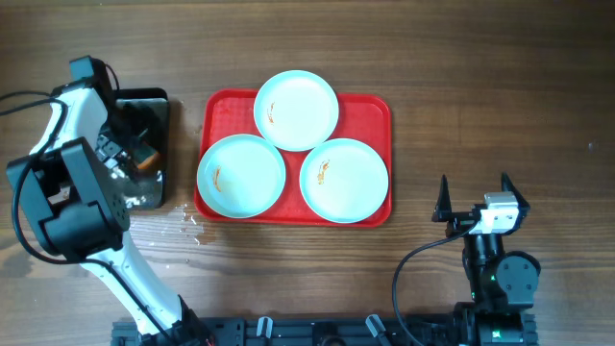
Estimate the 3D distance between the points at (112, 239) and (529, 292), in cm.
53.8
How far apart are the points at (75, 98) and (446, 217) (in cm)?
59.1
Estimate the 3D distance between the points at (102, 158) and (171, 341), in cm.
39.2
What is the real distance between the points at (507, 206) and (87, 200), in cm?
63.5
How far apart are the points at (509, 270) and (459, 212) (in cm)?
12.6
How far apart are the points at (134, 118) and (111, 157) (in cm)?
8.5
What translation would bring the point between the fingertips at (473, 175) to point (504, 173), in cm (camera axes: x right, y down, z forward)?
4.6, -0.3, -1.4
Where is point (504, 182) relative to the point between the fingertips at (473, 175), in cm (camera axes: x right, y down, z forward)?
4.6, 1.1, -1.7
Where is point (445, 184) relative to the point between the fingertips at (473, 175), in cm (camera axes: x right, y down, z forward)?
-5.2, 1.4, -1.6
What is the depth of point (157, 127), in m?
0.876
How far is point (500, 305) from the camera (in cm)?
60.2
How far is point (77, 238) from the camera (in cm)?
51.7
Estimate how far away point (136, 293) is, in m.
0.605
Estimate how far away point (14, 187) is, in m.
0.494
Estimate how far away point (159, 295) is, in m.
0.648
